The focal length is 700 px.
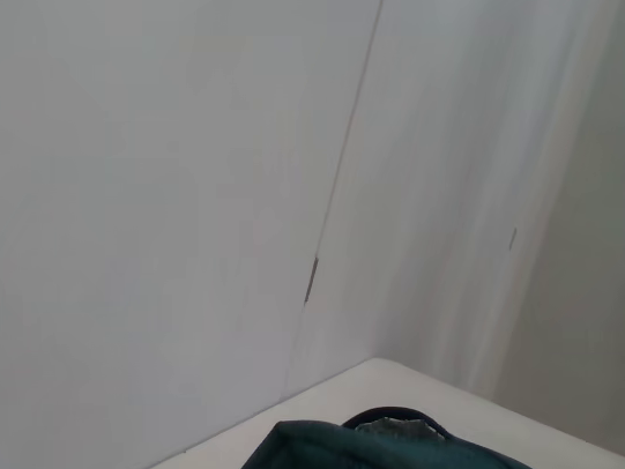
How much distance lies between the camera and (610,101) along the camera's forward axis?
1493mm

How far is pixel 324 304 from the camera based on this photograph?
0.65 meters

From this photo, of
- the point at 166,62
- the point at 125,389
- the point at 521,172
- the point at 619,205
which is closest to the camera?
the point at 166,62

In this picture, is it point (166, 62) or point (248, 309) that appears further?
point (248, 309)

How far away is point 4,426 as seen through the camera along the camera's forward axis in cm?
36.5

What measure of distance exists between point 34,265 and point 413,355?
26.66 inches

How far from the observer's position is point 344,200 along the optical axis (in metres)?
0.62

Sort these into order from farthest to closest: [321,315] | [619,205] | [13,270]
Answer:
[619,205] → [321,315] → [13,270]

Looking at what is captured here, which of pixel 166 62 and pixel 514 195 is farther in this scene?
pixel 514 195

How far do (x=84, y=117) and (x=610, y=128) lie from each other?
4.511ft

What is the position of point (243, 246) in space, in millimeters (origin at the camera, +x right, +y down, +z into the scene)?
(-50, 9, 505)

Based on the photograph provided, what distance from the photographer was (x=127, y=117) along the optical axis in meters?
0.37

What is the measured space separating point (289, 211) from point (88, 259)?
198 millimetres

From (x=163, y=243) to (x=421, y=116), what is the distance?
0.37 m

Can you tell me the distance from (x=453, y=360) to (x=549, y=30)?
533 mm

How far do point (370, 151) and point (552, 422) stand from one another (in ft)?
3.84

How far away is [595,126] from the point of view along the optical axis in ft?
4.95

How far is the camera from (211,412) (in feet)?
1.77

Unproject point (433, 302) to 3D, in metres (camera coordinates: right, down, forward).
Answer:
(0.165, 0.092, 0.957)

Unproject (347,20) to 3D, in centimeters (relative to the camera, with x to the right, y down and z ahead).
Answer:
(2.6, -16.1, 53.3)

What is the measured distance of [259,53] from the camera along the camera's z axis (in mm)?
453

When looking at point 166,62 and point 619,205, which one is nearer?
point 166,62

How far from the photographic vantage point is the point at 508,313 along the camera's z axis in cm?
146.8
